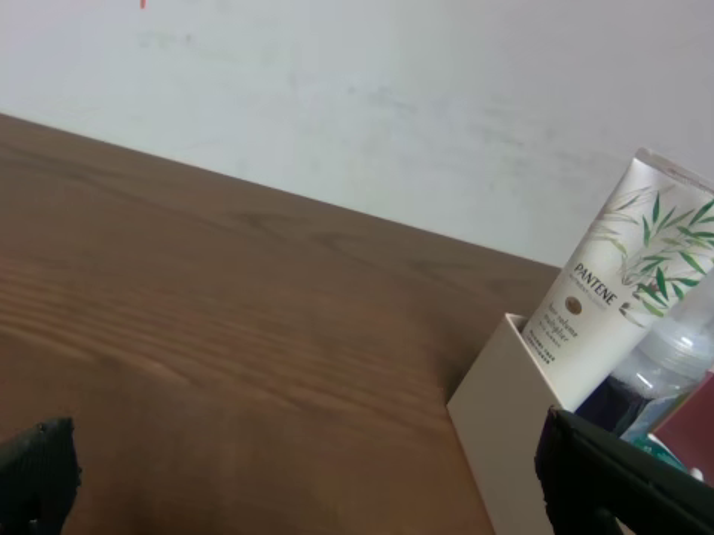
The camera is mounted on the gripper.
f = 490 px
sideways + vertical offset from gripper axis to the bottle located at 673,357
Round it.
Right 22 cm, then down 9 cm.
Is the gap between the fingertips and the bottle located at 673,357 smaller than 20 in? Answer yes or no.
Yes.
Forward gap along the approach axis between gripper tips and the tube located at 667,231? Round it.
15 cm.
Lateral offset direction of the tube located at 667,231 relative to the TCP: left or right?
Right.
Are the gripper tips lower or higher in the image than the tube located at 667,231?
Lower.
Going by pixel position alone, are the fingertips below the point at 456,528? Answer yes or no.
No.
